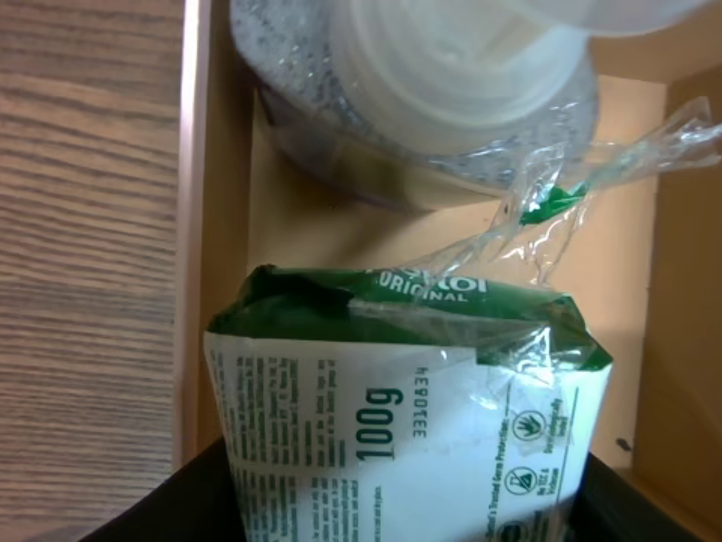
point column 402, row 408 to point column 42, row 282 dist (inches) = 6.9
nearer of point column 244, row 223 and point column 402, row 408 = point column 402, row 408
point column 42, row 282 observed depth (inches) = 7.4
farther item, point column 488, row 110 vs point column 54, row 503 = point column 54, row 503
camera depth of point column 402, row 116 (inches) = 3.2
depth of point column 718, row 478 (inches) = 6.8
